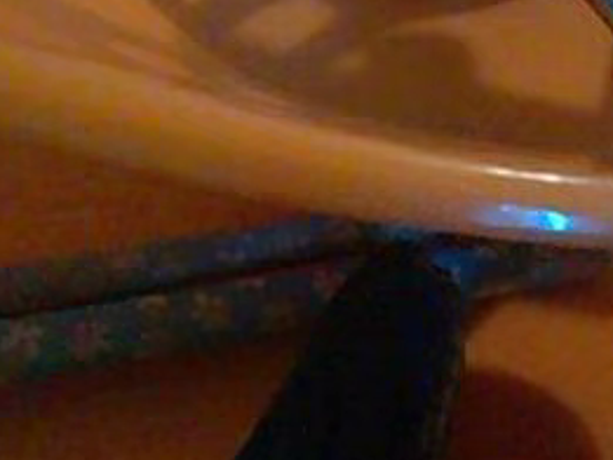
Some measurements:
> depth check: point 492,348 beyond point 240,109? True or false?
True.
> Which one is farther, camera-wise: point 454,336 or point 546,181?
Point 454,336.
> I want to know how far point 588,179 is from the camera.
Around 6 centimeters.
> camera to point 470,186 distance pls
Around 6 centimeters.
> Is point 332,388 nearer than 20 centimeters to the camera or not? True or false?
True.
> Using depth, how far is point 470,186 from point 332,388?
Around 2 centimeters.
